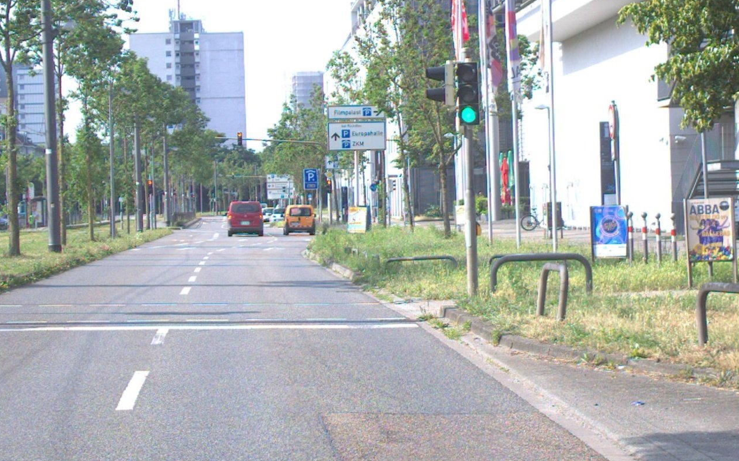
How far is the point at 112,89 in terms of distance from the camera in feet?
242

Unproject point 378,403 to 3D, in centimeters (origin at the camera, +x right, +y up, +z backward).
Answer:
(6, -124, -1446)

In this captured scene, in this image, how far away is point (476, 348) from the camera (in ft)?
62.7

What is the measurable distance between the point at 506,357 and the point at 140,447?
6609 millimetres

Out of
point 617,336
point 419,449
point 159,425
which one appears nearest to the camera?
point 419,449

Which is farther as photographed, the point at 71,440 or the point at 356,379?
the point at 356,379

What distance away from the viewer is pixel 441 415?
13781 millimetres

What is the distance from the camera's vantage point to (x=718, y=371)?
49.1ft

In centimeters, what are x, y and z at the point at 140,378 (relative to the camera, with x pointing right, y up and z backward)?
(-187, -120, -1628)

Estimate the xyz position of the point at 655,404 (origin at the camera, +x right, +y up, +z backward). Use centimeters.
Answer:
(198, -120, -1385)

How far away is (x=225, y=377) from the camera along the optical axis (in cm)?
1644

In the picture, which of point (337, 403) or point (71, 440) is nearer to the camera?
point (71, 440)

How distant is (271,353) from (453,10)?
139 feet

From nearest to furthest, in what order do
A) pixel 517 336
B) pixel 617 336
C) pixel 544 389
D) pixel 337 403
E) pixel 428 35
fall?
pixel 337 403 < pixel 544 389 < pixel 617 336 < pixel 517 336 < pixel 428 35

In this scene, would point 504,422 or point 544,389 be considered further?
point 544,389

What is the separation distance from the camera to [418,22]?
199 feet

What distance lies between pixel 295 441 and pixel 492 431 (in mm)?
1403

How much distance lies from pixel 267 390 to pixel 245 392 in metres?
0.20

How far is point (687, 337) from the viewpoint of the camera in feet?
57.1

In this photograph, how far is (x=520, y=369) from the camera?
663 inches

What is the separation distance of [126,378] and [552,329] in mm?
4584

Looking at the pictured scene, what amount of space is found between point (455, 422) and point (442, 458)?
6.57ft

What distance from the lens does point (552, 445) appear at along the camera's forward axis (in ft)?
39.9
